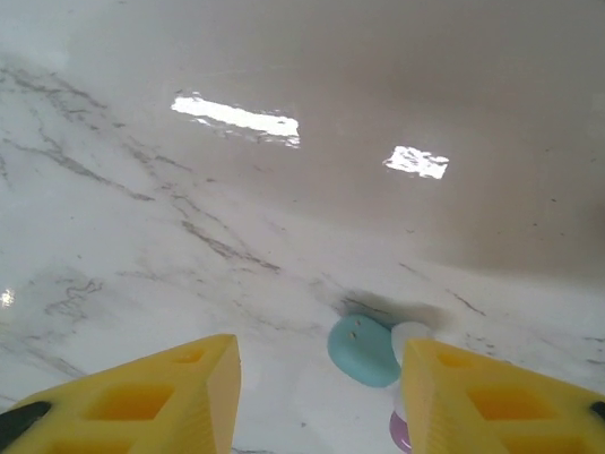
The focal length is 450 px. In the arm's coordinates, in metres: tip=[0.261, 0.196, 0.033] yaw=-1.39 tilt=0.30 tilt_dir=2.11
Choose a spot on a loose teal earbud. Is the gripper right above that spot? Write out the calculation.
Loose teal earbud: pixel (362, 350)
Where the gripper would land: (350, 271)
Gap right in the picture ≈ 0.006 m
Gap up in the picture ≈ -0.017 m
Picture right, in the arm's axes = (cos(yaw), sin(yaw)) = (cos(-1.39), sin(-1.39)) = (0.180, -0.984)
Picture up, in the arm's axes = (-sin(yaw), cos(yaw)) = (0.984, 0.180)
Move = gap right * picture right + gap up * picture up = 0.006 * (0.180, -0.984) + (-0.017) * (0.984, 0.180) = (-0.016, -0.009) m
Goal = tip + move = (0.261, 0.196) + (-0.016, -0.009) = (0.245, 0.187) m
Distance to move = sqrt((-0.016)^2 + (-0.009)^2) = 0.018 m
Lined up (within 0.02 m)? 0.018 < 0.02, so yes
